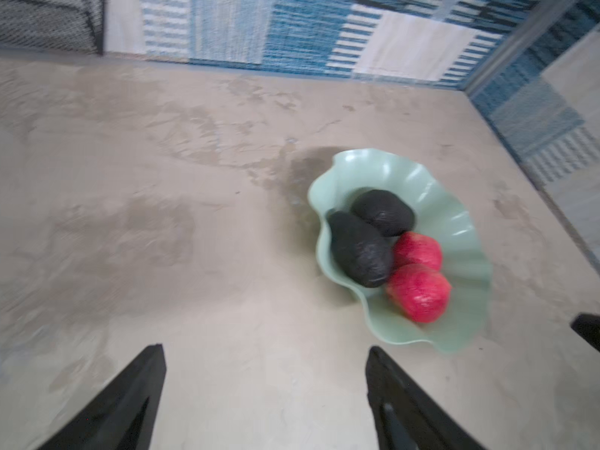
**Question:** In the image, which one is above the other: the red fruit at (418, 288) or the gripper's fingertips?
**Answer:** The red fruit at (418, 288) appears above the gripper's fingertips in the image.

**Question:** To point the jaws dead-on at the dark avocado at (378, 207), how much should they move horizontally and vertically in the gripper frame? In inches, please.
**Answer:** To line the gripper up with the dark avocado at (378, 207) in its own frame, it should move 5.7 in right and 1.6 in down.

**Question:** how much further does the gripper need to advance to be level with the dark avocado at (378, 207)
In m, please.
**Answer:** The gripper's remaining advance to be level with the dark avocado at (378, 207) is 0.221 m.

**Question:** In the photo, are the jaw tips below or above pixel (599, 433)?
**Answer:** In the photo, the jaw tips are above pixel (599, 433).

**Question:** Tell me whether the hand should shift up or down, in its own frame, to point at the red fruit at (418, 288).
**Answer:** To aim directly at the red fruit at (418, 288), the end effector must shift, in its own frame, down.

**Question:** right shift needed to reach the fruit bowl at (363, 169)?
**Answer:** Yes.

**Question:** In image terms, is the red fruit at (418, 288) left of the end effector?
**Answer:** No.

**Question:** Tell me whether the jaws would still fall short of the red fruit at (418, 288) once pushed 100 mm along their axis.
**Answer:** Yes.

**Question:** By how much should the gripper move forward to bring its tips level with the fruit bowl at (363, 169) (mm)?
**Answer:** Projected onto the approach axis, the distance from the fingertips to the fruit bowl at (363, 169) comes to 257 mm.

